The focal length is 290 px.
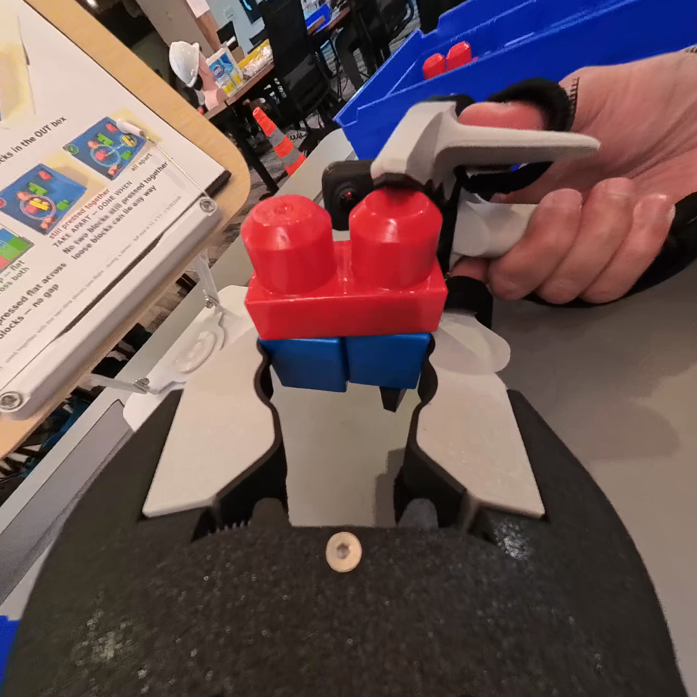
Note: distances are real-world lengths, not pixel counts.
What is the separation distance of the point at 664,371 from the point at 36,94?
0.45 metres

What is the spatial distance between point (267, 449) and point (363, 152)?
0.37 meters

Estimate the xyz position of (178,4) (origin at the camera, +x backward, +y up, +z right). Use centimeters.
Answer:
(-439.3, 516.2, -256.0)

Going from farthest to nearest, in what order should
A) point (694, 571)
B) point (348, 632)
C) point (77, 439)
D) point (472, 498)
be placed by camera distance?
point (77, 439) > point (694, 571) > point (472, 498) > point (348, 632)

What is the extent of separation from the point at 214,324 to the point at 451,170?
35.9 cm

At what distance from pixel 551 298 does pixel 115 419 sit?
19.38 inches

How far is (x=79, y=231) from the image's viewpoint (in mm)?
220

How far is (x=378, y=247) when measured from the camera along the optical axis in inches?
3.14

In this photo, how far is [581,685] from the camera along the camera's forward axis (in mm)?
37

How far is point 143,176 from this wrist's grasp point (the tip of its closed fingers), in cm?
23.5

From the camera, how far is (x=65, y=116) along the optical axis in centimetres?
22.5

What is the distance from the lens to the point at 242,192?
276mm

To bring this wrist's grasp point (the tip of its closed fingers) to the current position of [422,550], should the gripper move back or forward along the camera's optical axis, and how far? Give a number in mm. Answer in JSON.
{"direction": "back", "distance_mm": 94}

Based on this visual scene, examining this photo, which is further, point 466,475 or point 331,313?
point 331,313

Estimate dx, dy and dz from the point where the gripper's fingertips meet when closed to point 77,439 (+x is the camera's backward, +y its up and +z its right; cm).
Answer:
(-26.4, -13.7, -37.7)

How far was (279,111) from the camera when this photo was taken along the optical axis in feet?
8.05

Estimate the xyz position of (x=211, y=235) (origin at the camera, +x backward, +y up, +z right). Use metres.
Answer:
(-0.263, 0.101, -0.123)

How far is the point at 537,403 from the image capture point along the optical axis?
16.8 cm

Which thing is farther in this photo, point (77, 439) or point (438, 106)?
point (77, 439)

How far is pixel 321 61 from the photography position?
261.5 centimetres

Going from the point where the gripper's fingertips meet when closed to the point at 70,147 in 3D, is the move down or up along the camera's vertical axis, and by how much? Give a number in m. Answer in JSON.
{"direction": "up", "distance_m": 0.144}

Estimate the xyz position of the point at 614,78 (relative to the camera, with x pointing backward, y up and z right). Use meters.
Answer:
(-0.116, 0.107, 0.105)

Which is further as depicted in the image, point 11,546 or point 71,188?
point 11,546

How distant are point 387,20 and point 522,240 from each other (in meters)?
3.92

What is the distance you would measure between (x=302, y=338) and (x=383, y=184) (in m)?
0.06

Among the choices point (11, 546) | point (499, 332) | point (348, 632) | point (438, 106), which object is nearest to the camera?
point (348, 632)

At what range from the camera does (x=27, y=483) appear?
0.40m
